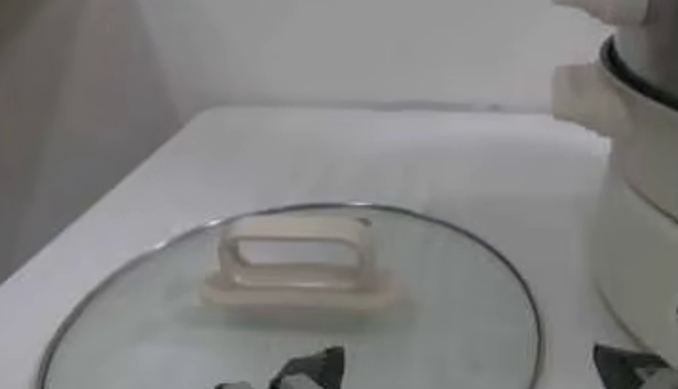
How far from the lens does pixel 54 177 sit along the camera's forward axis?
84.0cm

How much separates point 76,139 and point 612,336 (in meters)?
0.677

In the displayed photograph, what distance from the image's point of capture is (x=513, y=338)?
35.6 centimetres

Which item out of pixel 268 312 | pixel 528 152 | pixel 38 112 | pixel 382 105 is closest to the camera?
pixel 268 312

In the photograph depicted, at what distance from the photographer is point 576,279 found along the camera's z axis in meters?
0.405

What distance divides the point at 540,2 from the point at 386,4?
6.32 inches

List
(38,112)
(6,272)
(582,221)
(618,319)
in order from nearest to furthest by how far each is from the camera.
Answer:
(618,319) < (582,221) < (38,112) < (6,272)

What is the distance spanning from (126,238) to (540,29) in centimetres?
44.7

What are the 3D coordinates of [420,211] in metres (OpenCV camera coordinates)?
(0.067, 0.014, 0.505)

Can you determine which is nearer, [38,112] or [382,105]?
[382,105]

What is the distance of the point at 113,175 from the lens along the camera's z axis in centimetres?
82.6

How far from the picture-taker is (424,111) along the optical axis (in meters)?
0.707

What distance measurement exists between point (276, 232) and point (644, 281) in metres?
0.203

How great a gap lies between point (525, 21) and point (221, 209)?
0.365 meters

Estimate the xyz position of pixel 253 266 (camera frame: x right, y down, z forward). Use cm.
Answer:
(-5.0, 4.3, 38.7)

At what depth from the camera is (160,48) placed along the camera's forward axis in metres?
0.744

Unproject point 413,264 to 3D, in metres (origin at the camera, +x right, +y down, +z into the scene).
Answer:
(0.052, 0.049, 0.433)

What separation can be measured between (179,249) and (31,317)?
10.2 cm

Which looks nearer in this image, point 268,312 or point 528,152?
point 268,312

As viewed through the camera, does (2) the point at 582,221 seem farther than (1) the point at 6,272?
No

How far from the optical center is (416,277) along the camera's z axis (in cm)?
41.9

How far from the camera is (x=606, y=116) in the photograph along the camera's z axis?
1.033ft

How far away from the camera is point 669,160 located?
0.925 feet
